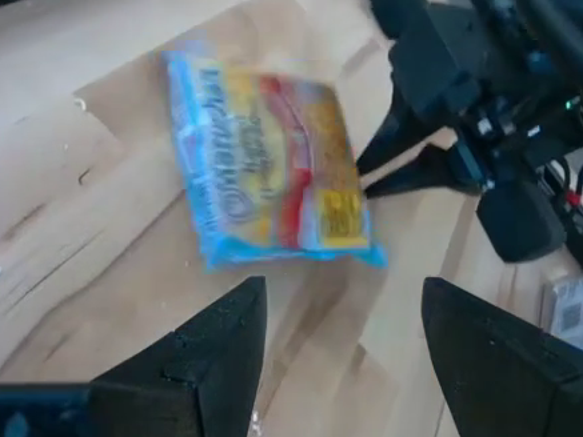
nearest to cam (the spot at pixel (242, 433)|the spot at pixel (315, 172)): spot at pixel (242, 433)
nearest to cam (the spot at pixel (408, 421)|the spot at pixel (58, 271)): spot at pixel (58, 271)
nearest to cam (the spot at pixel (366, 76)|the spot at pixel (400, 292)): spot at pixel (400, 292)
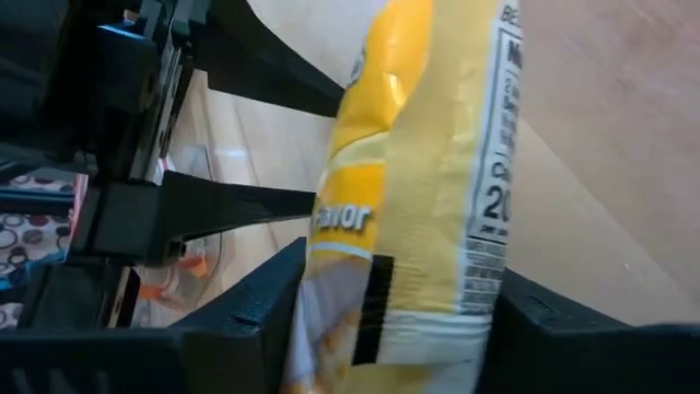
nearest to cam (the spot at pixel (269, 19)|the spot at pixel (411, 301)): spot at pixel (411, 301)
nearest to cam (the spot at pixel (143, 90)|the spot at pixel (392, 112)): spot at pixel (392, 112)
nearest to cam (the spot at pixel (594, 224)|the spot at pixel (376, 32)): spot at pixel (376, 32)
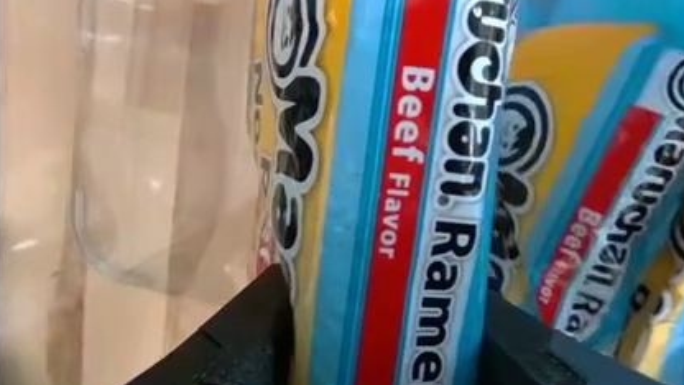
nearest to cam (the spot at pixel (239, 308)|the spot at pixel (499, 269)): spot at pixel (239, 308)
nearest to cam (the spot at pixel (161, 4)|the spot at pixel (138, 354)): spot at pixel (161, 4)
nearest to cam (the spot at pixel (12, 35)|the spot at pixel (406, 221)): spot at pixel (406, 221)
